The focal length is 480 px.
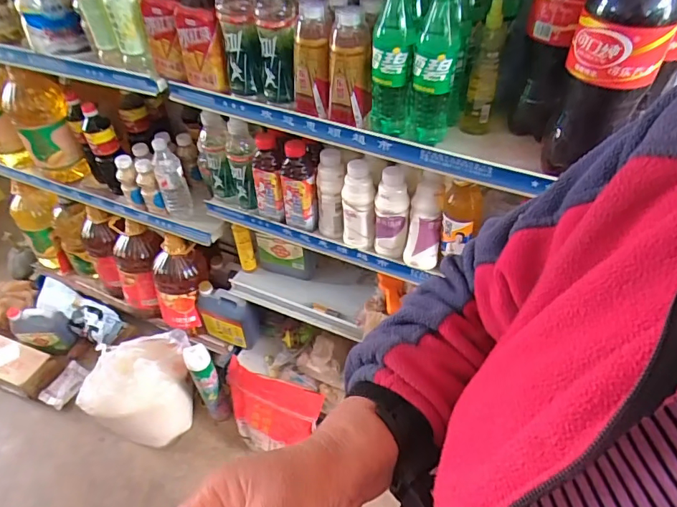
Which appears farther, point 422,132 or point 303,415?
point 303,415

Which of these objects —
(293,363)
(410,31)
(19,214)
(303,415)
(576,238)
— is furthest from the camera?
(19,214)

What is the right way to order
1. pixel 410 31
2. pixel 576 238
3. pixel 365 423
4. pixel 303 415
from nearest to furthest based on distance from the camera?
pixel 576 238 < pixel 365 423 < pixel 410 31 < pixel 303 415

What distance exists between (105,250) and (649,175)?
4.943ft

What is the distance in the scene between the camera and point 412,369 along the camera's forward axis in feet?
1.075

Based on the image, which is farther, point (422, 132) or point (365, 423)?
point (422, 132)

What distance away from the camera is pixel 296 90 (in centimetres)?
80.5

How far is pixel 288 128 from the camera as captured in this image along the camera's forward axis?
2.795ft

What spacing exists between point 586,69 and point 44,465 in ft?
5.252

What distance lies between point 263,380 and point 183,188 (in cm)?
54.2

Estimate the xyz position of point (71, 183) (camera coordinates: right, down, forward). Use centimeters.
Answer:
(-77.0, -20.1, 137.5)

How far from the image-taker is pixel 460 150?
758 mm

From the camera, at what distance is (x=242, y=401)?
1282 mm

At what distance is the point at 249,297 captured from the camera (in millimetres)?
1268

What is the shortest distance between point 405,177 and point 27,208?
130.7 cm

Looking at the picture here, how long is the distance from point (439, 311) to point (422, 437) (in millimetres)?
88

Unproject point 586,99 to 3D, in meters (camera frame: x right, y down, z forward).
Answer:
(0.318, -0.197, 0.620)

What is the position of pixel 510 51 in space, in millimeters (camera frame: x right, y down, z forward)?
(264, -309, 740)

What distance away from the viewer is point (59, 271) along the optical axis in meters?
1.668

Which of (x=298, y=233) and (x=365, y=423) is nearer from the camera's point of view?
(x=365, y=423)

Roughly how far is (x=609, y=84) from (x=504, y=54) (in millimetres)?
188

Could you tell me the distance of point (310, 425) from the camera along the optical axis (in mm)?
1225

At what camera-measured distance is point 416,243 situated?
0.895m
